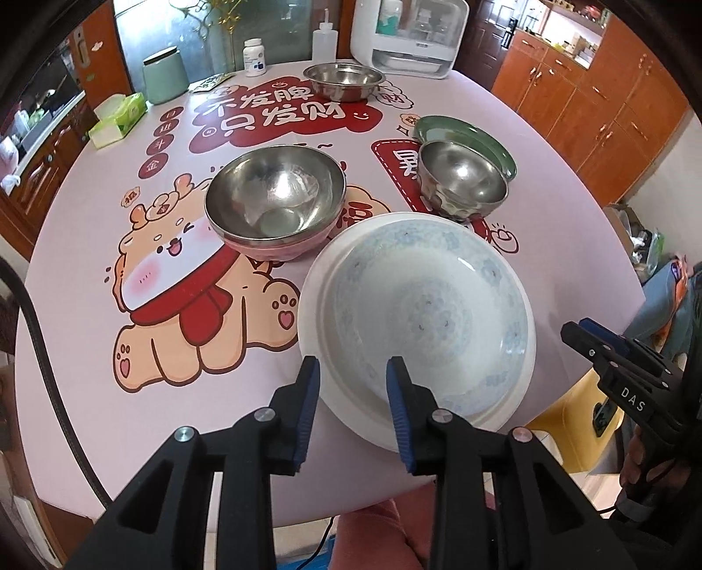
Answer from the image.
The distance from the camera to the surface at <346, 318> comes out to 8.9 inches.
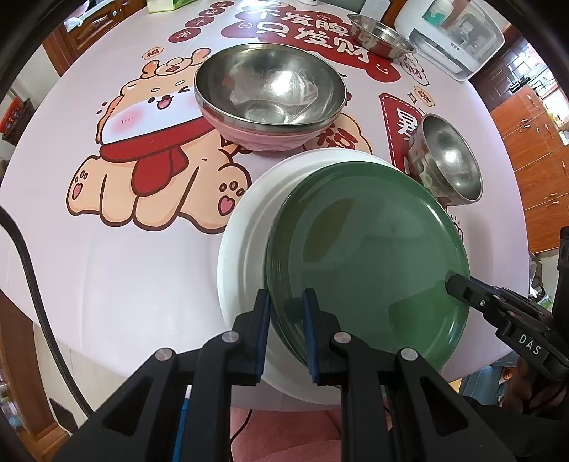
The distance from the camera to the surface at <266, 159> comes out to 7.5 inches.
